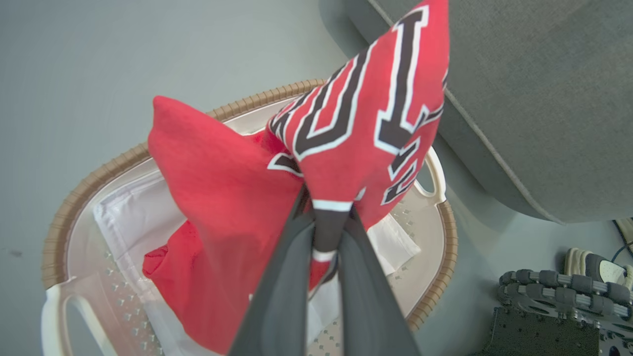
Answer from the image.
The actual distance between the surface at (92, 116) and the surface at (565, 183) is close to sixty centimetres.
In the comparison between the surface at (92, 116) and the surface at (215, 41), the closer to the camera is the surface at (92, 116).
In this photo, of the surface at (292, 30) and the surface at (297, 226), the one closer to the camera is the surface at (297, 226).
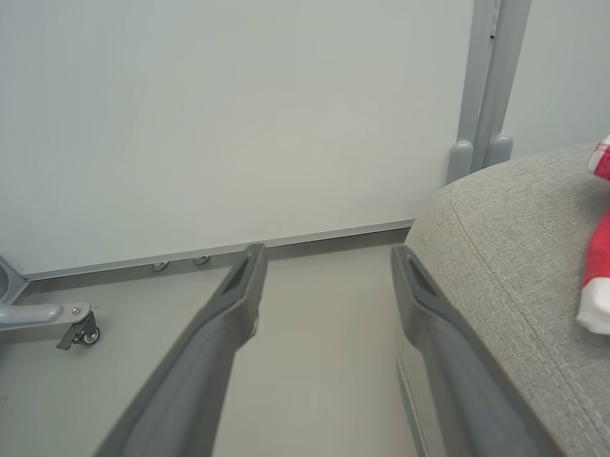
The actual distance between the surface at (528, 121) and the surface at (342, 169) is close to thirty-two centimetres.
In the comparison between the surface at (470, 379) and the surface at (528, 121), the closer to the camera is the surface at (470, 379).
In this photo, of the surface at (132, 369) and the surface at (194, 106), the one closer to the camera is the surface at (194, 106).
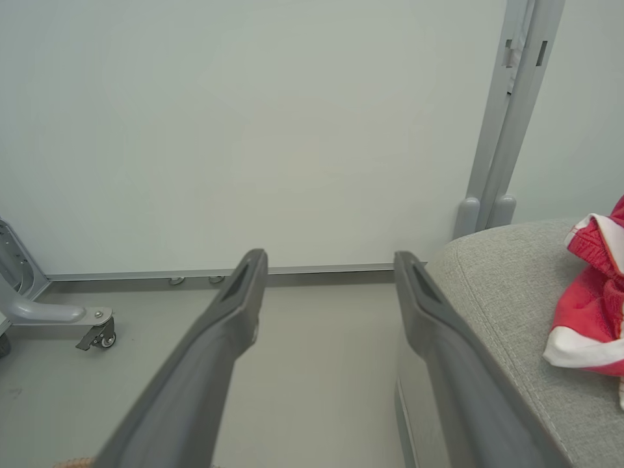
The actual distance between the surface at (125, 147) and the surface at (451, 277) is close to fifty-six centimetres.
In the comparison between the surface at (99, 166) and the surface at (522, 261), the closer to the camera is the surface at (522, 261).
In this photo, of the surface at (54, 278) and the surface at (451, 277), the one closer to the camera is the surface at (451, 277).
